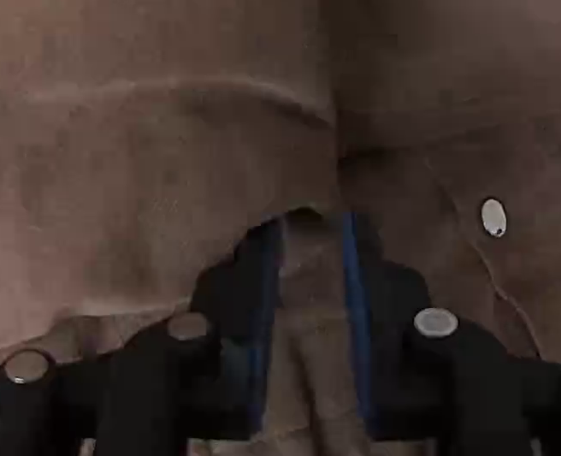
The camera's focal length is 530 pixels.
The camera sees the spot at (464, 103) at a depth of 8.3 in.
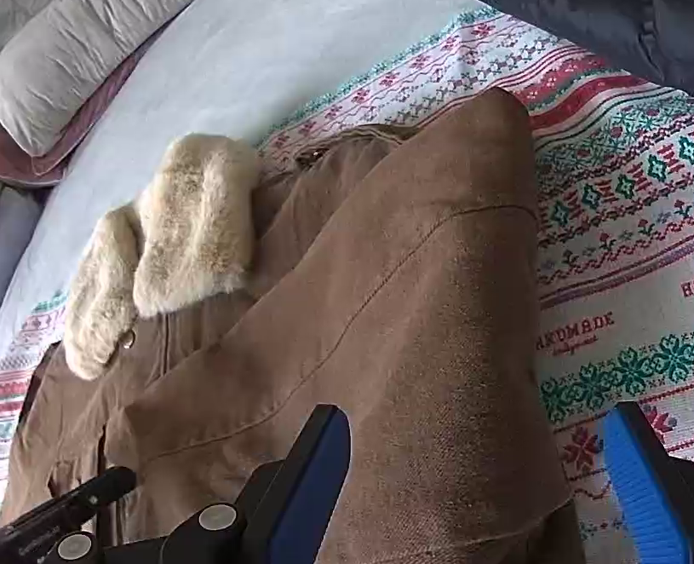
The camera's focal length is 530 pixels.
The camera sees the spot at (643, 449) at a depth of 3.3 in.
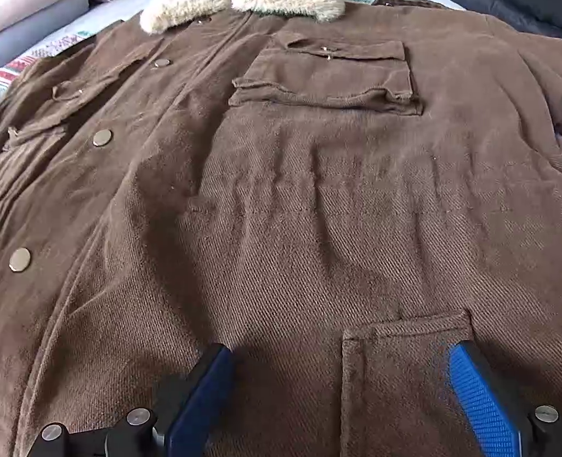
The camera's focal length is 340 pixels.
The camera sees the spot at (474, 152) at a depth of 5.4 in.
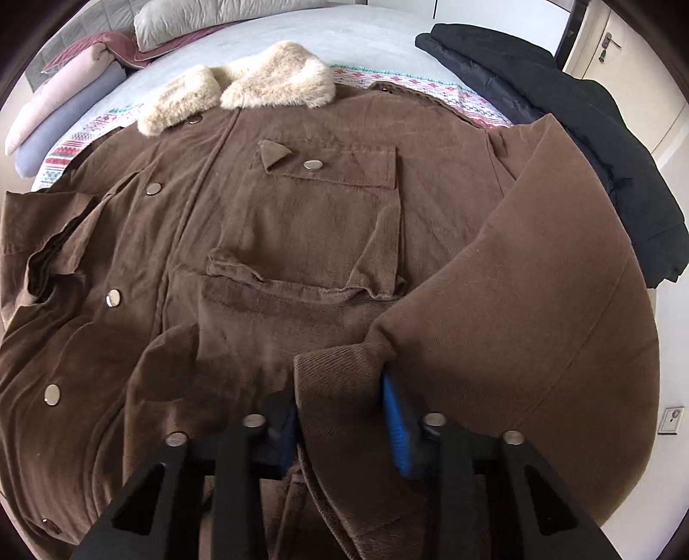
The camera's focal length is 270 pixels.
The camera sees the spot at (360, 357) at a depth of 4.3 in.
